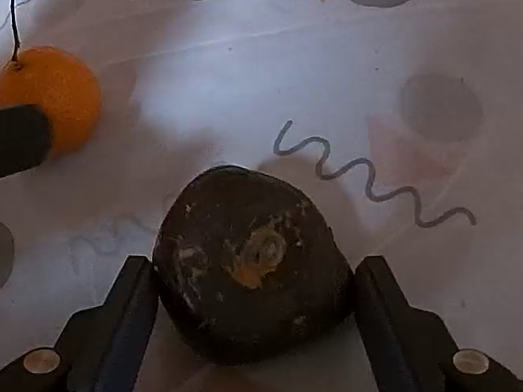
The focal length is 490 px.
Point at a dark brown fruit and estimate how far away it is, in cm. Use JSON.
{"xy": [254, 271], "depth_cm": 11.0}
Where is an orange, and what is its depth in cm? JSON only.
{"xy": [46, 78], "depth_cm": 15.3}
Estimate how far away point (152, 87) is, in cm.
18.2
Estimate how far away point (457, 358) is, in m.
0.077
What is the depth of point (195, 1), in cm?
21.0
